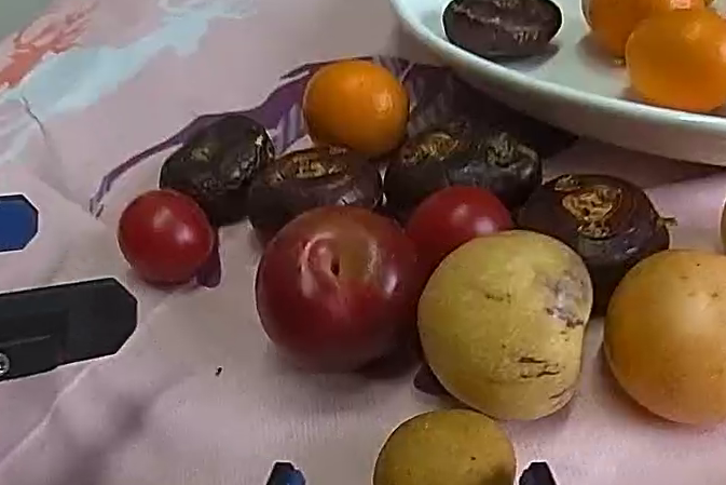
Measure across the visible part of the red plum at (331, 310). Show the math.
True span ≈ 3.9 cm
Edges: (316, 371), (357, 207)
Span in pixels = √((357 - 316)² + (371 - 207)²) = 169 px
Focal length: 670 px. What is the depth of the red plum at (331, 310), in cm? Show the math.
Depth = focal length · true span / span in pixels = 670 · 3.9 / 169 = 15.5 cm
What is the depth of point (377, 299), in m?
0.148
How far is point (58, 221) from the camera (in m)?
0.236
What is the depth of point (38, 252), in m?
0.226
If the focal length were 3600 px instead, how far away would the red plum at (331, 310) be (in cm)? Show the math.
Depth = focal length · true span / span in pixels = 3600 · 3.9 / 169 = 83.1 cm
